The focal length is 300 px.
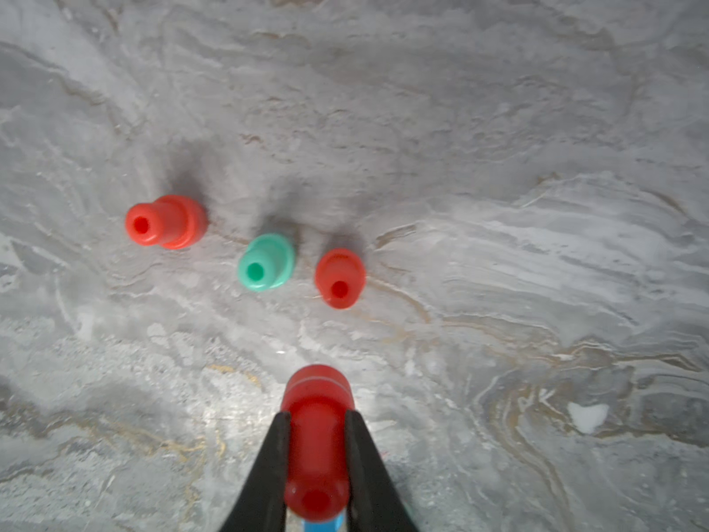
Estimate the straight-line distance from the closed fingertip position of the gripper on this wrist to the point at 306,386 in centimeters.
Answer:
1.3

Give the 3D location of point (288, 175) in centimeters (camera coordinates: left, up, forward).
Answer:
(3.7, 4.5, 15.7)

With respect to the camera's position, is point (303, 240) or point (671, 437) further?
point (671, 437)

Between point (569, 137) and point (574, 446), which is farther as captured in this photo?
point (574, 446)

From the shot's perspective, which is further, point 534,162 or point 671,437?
point 671,437

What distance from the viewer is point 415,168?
0.161 metres

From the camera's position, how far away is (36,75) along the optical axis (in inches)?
5.52

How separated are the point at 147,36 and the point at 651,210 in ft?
0.898

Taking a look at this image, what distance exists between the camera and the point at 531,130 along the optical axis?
16.1 centimetres

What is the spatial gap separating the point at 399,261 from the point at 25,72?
22.5cm

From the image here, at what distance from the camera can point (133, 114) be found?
0.147 meters

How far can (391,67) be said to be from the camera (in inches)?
6.00

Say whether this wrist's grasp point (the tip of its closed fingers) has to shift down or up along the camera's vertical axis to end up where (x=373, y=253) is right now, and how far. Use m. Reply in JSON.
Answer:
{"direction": "up", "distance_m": 0.055}

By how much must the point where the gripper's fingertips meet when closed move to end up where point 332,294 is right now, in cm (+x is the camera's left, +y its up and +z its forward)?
(0.0, 3.7, 3.4)

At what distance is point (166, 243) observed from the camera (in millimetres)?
139

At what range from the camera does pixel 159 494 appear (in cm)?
18.4

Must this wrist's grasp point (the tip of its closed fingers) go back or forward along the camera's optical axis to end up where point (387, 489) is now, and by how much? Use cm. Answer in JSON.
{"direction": "back", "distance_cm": 2.9}

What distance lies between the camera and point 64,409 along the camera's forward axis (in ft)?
0.561

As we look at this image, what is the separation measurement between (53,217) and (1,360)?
0.096 metres

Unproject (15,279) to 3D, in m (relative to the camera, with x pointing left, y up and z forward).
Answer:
(0.204, -0.008, 0.156)

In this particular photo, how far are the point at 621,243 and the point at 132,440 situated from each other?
0.302 meters

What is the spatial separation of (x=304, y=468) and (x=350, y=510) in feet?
0.051

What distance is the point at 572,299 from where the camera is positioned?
17.6 centimetres

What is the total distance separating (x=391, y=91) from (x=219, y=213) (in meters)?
0.109

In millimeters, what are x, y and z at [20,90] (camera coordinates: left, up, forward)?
(184, 90, 141)
